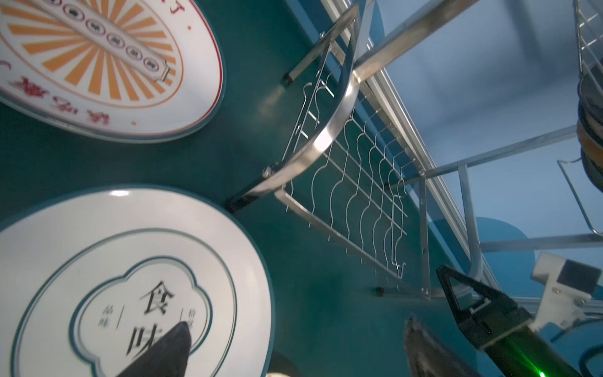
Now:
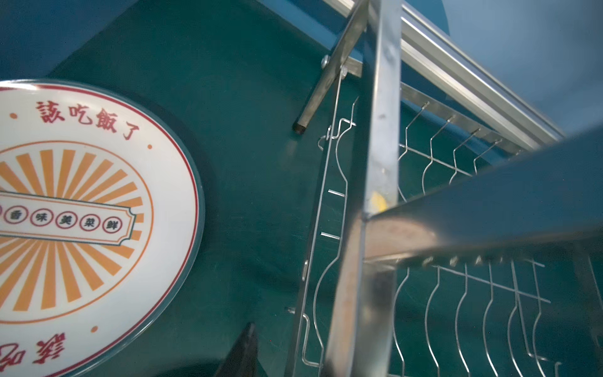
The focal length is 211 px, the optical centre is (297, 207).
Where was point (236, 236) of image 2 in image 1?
[235, 124]
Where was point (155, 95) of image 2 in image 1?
out of view
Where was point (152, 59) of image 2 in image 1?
out of view
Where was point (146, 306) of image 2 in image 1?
[174, 128]
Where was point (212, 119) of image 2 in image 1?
[229, 40]
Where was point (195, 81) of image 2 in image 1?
[221, 6]
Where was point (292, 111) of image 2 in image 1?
[283, 68]
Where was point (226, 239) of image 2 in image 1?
[228, 122]
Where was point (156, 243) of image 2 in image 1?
[184, 94]
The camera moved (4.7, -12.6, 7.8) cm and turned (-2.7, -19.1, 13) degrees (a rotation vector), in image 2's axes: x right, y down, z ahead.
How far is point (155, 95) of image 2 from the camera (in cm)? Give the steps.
In image 1: out of view, so can't triangulate
Estimated depth ≈ 20.9 cm
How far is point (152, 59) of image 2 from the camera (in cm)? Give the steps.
In image 1: out of view, so can't triangulate
Estimated depth ≈ 21.9 cm
